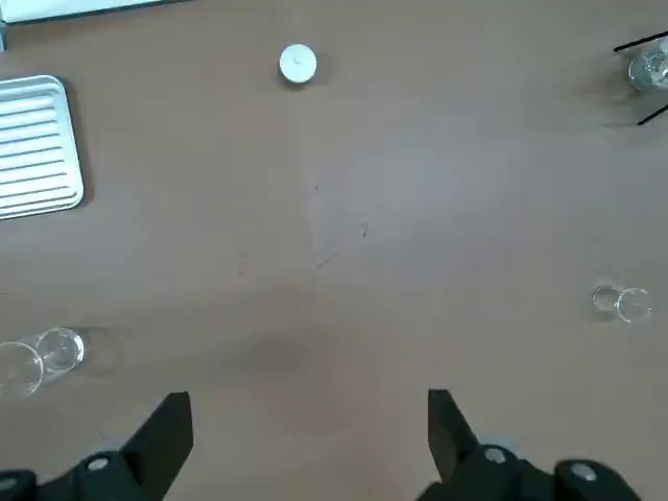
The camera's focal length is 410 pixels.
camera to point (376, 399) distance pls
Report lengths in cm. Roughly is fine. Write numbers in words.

Sixty-three centimetres

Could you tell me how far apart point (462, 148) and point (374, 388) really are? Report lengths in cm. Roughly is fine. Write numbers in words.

Thirty-nine centimetres

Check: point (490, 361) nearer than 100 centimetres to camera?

Yes

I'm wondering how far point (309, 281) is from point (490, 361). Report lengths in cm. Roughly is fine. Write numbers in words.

Thirty-one centimetres

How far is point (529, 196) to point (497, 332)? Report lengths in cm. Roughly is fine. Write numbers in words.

Twenty-one centimetres

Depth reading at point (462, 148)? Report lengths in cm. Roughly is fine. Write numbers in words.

Sixty-one centimetres

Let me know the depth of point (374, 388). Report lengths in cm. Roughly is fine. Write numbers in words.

Sixty-three centimetres

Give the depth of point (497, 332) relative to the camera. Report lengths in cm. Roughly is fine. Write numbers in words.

Sixty-three centimetres

